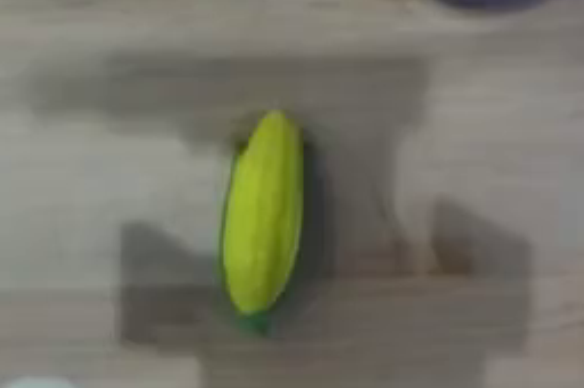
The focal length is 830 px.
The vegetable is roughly 35mm across.
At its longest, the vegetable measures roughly 88mm.
